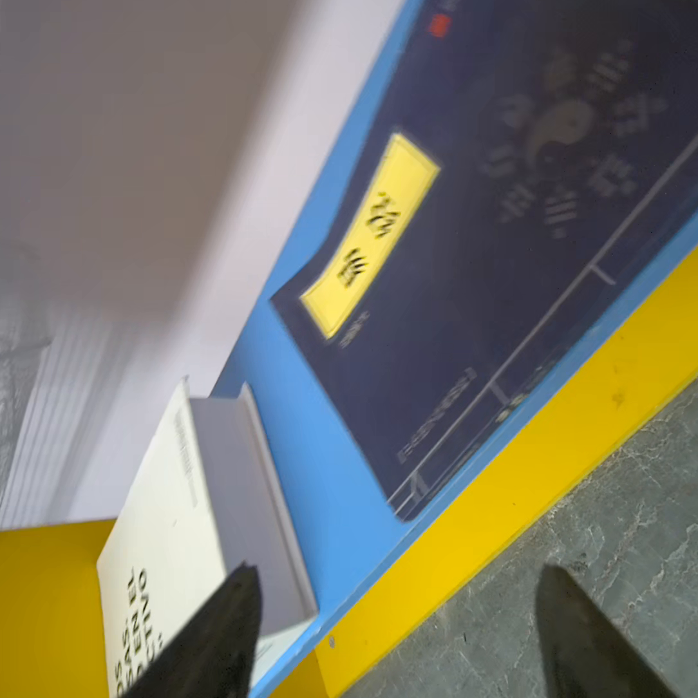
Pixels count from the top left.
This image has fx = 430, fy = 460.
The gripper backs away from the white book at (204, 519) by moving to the right.
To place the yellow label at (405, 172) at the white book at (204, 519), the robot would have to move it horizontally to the left in the image.
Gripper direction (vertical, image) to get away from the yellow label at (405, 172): down.
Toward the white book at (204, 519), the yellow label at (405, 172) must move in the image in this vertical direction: down.
